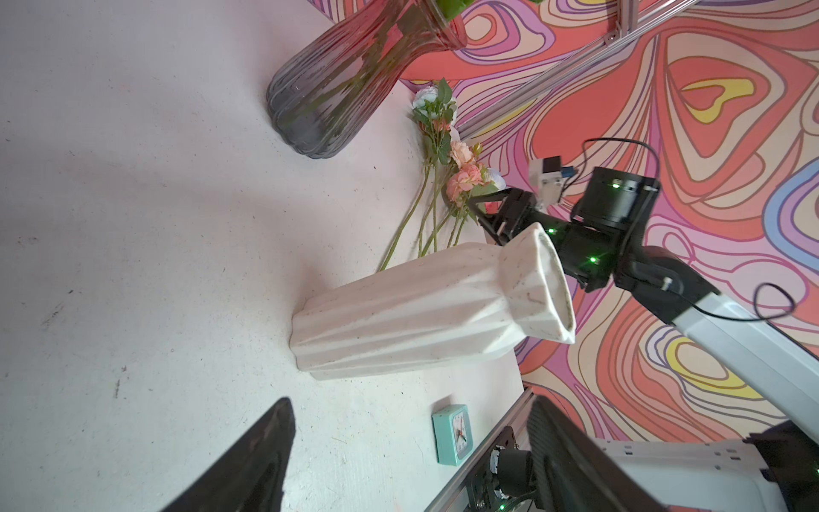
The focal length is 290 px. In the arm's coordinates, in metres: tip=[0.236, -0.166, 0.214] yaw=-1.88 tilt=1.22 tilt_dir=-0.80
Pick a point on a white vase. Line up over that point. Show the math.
White vase: at (453, 306)
Where the gripper would land: (181, 423)
Error right in the picture ≈ 0.070 m
Error up in the picture ≈ 0.058 m
Picture right, in the arm's axes = (cos(yaw), sin(yaw)) = (cos(-1.88), sin(-1.88)) = (-0.304, -0.953)
Picture up, in the arm's axes = (-sin(yaw), cos(yaw)) = (0.953, -0.304)
Move = error right × picture right + error up × picture up = 0.070 × (-0.304, -0.953) + 0.058 × (0.953, -0.304) = (0.034, -0.084) m
Goal = tip + move = (0.236, -0.166) + (0.034, -0.084) = (0.270, -0.250) m
Length of the move = √(0.034² + (-0.084)²) = 0.091 m
Lined up before moving (within 0.02 m)? 0.091 ≥ 0.02, so no
